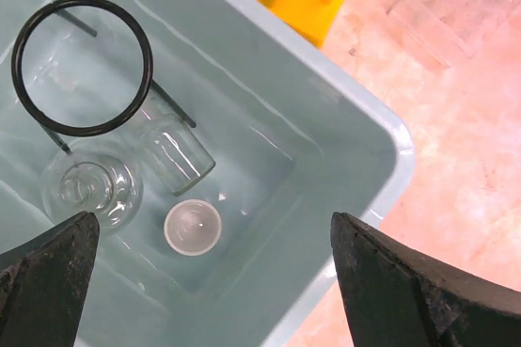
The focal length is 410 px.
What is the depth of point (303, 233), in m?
0.279
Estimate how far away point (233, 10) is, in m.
0.228
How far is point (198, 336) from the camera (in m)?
0.297
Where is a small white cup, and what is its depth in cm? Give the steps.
Location: (193, 222)
Endpoints: (164, 227), (221, 227)
Size in pixels = 221 − 164 = 57 px
Physical size ≈ 4.8 cm
Depth = focal length × physical size / size in pixels = 410 × 4.8 / 57 = 34.5 cm
